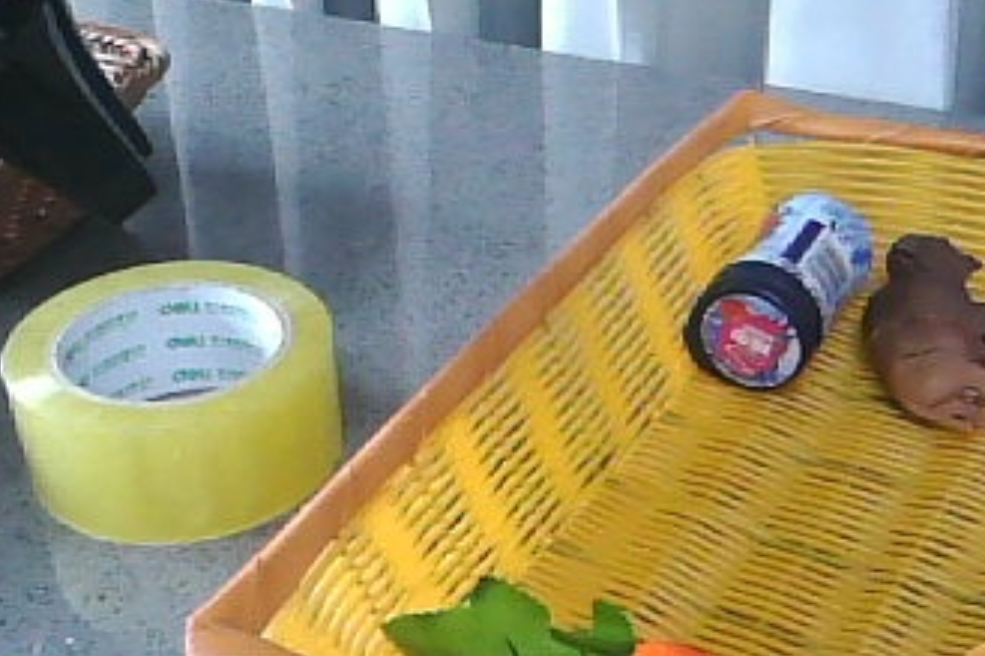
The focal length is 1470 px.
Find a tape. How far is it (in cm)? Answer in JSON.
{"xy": [184, 366], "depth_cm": 56.9}
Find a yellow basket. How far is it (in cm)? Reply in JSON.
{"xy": [827, 540], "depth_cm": 50.6}
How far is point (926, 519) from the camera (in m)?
0.516
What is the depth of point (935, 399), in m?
0.552
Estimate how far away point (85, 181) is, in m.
0.559
